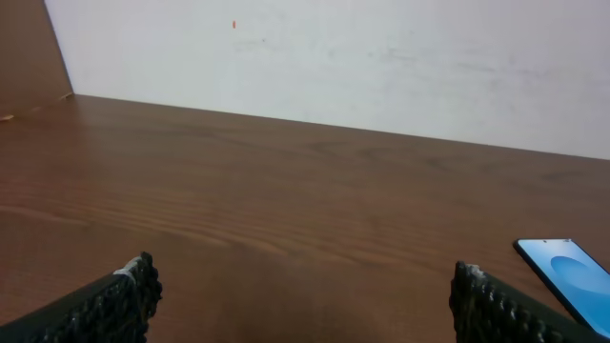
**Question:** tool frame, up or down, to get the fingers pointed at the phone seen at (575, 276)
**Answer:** Down.

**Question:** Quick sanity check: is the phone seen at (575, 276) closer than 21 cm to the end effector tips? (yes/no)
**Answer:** No.

